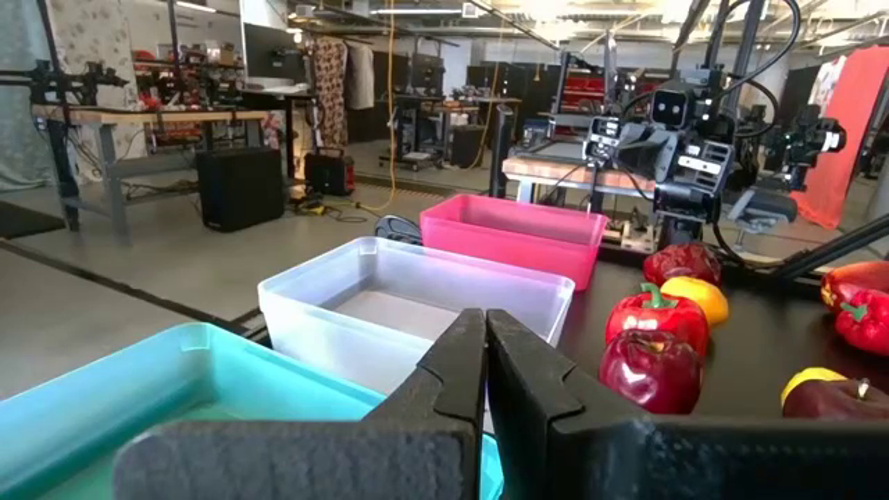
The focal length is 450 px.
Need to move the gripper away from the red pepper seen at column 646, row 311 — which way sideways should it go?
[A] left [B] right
[A]
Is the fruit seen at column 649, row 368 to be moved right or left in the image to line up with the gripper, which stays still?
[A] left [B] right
[A]
